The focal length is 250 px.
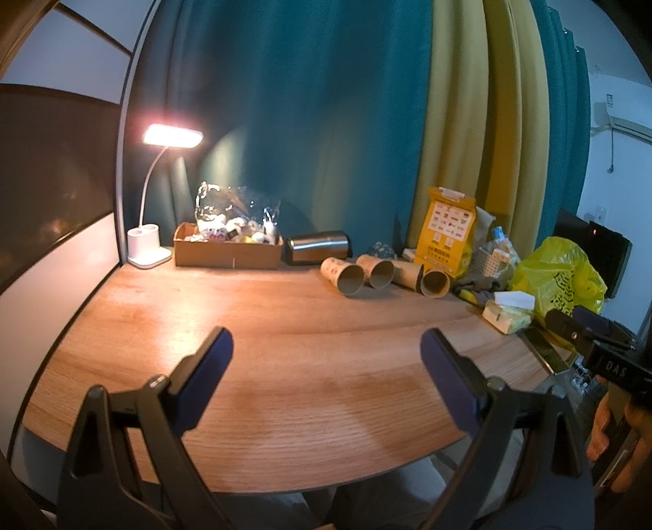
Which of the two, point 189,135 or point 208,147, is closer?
point 189,135

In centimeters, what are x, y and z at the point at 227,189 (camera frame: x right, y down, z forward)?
(-22.2, -17.4, 53.2)

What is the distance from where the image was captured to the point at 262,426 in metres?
0.211

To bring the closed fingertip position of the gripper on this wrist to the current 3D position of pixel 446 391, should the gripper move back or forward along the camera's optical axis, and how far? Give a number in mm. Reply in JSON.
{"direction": "back", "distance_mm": 38}

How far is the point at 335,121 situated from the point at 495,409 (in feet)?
1.972

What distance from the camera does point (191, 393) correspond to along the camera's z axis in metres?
0.070

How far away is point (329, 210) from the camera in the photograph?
2.039ft

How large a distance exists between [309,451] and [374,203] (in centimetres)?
58.3

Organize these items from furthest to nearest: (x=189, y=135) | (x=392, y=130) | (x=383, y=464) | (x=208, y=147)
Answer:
(x=392, y=130) → (x=208, y=147) → (x=189, y=135) → (x=383, y=464)

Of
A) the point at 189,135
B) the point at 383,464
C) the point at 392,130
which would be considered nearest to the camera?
the point at 383,464

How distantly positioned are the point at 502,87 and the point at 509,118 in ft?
0.365

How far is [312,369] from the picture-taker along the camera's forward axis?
302 mm

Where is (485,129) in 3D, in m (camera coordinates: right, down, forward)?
(0.506, -0.423, 0.576)

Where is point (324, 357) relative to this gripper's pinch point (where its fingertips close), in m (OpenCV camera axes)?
(0.001, 0.092, 0.195)

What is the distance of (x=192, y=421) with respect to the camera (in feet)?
0.224

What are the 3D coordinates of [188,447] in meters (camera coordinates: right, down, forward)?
(-0.128, 0.173, 0.163)

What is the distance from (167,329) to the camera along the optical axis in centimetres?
30.5

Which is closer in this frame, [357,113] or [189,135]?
[189,135]

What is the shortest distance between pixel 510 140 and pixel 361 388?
81.6cm

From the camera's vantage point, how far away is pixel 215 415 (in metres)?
0.208

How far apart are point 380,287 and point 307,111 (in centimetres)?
43.5

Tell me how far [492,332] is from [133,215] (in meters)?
0.863

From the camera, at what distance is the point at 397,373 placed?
31.1 cm

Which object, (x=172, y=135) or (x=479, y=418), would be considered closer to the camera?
(x=479, y=418)

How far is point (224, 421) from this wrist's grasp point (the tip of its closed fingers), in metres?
0.177

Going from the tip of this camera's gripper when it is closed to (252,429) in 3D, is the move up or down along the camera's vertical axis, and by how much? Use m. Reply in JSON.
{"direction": "down", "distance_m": 0.130}

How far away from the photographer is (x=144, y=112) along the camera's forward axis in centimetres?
37.7
